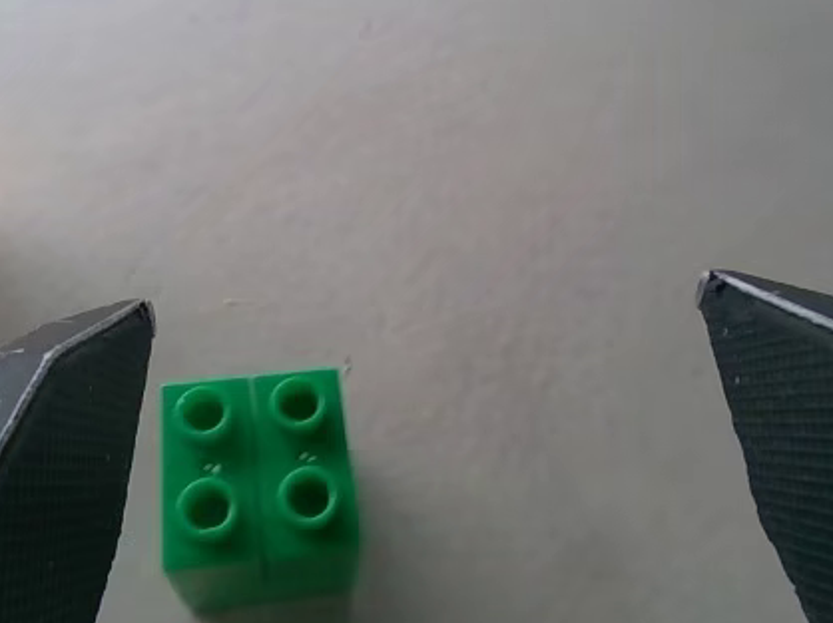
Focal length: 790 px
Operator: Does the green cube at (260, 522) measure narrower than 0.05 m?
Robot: Yes.
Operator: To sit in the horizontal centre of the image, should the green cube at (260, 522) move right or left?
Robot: right
